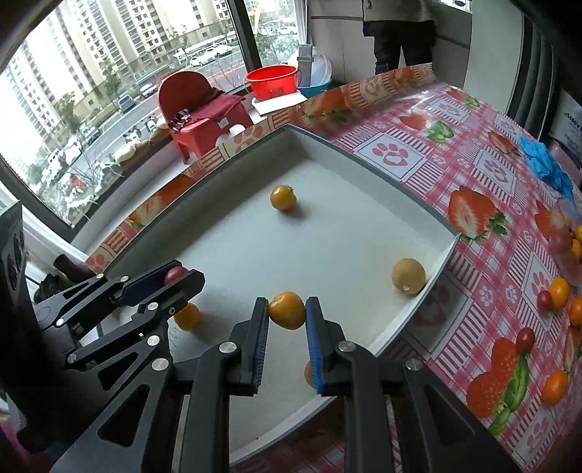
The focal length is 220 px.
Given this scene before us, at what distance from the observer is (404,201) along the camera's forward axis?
0.17 m

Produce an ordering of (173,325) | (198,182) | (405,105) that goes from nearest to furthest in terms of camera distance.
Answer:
(173,325), (198,182), (405,105)

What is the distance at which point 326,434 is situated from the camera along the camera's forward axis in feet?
0.39

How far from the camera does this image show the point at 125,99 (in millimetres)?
1392

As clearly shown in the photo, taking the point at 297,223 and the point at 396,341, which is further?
the point at 297,223

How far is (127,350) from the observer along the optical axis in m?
0.08

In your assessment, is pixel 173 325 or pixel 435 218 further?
pixel 173 325

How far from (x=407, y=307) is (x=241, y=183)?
0.20 metres

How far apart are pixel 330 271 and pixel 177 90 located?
1.25 meters

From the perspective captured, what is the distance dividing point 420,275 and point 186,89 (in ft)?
4.27

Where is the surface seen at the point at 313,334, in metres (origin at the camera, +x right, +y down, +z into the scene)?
(0.012, 0.035, 0.087)

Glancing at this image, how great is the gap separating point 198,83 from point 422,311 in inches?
52.46

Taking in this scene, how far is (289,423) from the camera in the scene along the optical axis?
0.395ft

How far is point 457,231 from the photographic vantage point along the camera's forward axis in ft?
0.45

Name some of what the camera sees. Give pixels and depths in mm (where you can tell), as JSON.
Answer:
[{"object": "tan fruit", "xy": [408, 275], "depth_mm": 143}, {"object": "red checked tablecloth", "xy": [491, 182]}, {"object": "yellow-orange fruit", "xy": [286, 310], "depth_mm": 109}, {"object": "blue glove", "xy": [545, 164]}, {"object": "white tray", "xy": [327, 145], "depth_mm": 204}]

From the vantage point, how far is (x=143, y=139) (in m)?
1.09

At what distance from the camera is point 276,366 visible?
148mm

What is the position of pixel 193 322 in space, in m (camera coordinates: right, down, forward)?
(-0.072, 0.058, 0.158)
